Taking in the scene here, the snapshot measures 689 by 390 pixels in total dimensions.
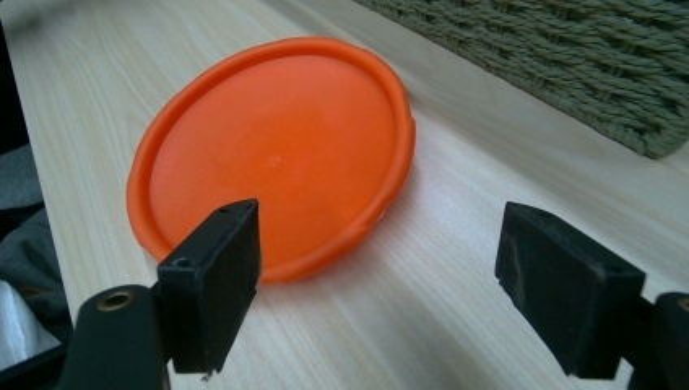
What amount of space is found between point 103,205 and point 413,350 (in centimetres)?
19.5

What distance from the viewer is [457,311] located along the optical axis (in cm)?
13.7

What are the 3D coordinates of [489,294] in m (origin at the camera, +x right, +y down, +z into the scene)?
(0.057, 0.039, 0.137)

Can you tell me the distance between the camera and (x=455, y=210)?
0.16 metres

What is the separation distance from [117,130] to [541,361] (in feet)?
0.92

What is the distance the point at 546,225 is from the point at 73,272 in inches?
8.80

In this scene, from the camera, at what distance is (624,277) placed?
6.2 centimetres

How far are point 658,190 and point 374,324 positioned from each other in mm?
128

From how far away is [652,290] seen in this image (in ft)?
0.41

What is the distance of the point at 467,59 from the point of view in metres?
0.20

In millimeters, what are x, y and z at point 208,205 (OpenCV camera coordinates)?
(-69, 5, 180)

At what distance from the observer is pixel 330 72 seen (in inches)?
8.11

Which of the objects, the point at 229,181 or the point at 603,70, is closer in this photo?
the point at 603,70

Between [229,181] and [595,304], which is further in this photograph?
[229,181]

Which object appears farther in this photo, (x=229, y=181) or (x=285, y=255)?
(x=229, y=181)

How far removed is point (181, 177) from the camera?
0.19 meters

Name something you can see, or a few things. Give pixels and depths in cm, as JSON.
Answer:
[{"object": "woven basket", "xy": [587, 67], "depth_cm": 14.8}, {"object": "orange disc", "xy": [278, 155], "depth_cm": 19.3}]

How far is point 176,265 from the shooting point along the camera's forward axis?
2.52 inches
